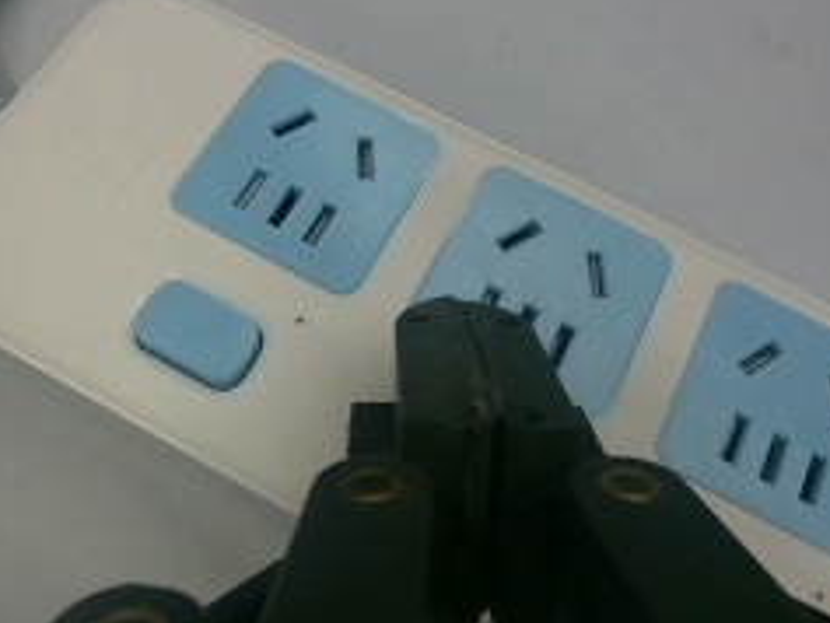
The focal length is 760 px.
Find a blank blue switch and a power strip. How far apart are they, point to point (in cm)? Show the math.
Blank blue switch: at (197, 334), depth ≈ 11.2 cm
Power strip: at (187, 229), depth ≈ 11.9 cm
Difference in the image plane ≈ 1.7 cm
Depth difference = 11.9 - 11.2 = 0.7 cm
Straight-line distance = √(difference in the image plane² + depth difference²) = √(1.7² + 0.7²) = 1.8 cm
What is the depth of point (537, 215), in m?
0.124
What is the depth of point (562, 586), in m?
0.075
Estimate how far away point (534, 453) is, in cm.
7.5
